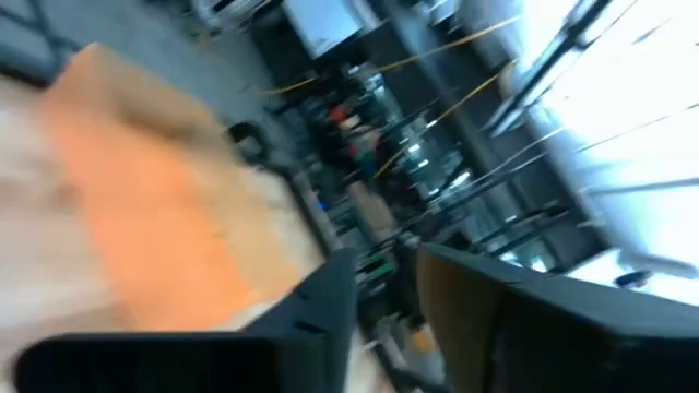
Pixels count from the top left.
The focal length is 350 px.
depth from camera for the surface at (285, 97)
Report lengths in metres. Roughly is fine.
About 4.29 m.

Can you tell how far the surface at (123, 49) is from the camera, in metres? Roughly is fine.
About 2.38 m.

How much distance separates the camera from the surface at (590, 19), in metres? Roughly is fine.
About 1.96 m.

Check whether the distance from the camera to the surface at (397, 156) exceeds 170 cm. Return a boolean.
True

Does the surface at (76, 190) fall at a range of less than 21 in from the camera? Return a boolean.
True

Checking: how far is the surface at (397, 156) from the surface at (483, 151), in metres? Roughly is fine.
About 0.87 m.

